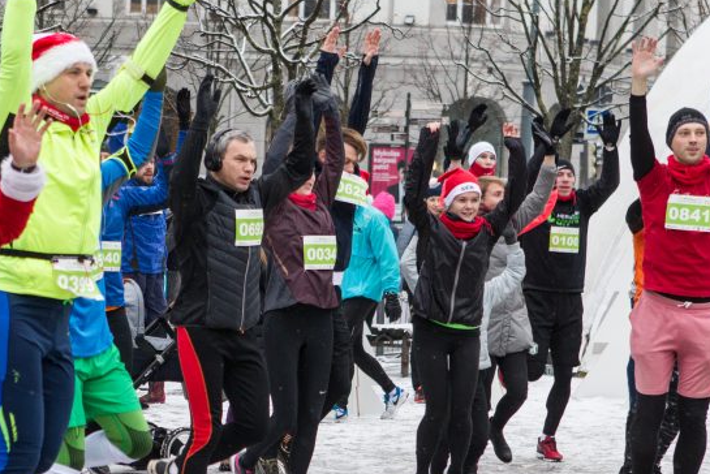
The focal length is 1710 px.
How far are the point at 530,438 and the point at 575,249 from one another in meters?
1.97

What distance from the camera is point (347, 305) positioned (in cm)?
1163

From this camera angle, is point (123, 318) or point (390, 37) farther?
point (390, 37)

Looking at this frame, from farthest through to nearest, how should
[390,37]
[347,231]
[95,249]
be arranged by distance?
[390,37], [347,231], [95,249]

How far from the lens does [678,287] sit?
828cm

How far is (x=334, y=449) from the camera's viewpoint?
469 inches

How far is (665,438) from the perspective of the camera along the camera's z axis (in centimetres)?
990

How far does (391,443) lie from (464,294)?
3.42 m

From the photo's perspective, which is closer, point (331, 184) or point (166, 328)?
point (331, 184)

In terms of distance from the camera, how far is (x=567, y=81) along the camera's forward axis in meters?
26.7

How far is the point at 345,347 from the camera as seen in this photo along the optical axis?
10.8 m

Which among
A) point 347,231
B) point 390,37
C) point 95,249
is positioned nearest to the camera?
point 95,249

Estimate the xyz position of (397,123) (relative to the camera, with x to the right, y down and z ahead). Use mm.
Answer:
(1107, -2950, 44474)

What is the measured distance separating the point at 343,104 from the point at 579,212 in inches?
909

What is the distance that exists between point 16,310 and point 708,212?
3.65 metres

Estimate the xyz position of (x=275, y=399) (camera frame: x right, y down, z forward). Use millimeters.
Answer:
(-394, 806, 8455)

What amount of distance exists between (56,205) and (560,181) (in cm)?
577

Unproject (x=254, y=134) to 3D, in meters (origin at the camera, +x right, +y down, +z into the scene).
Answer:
(-2.61, -2.66, 44.43)

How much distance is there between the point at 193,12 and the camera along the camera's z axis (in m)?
39.7

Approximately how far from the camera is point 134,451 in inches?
268

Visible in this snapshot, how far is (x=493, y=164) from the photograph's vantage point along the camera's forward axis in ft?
37.7

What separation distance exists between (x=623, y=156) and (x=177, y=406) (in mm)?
7072

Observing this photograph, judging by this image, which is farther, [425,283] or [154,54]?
[425,283]
